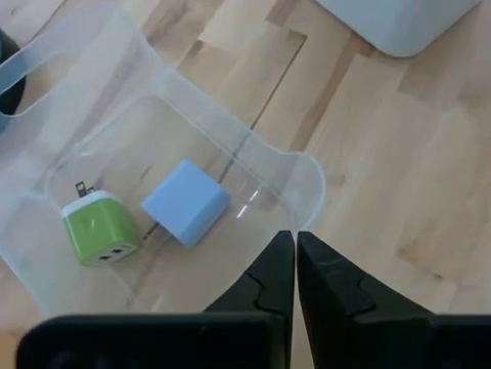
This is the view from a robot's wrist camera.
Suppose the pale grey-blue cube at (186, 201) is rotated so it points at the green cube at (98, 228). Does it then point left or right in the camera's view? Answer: left
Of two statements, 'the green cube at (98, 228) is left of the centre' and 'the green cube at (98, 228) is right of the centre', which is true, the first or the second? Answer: the first
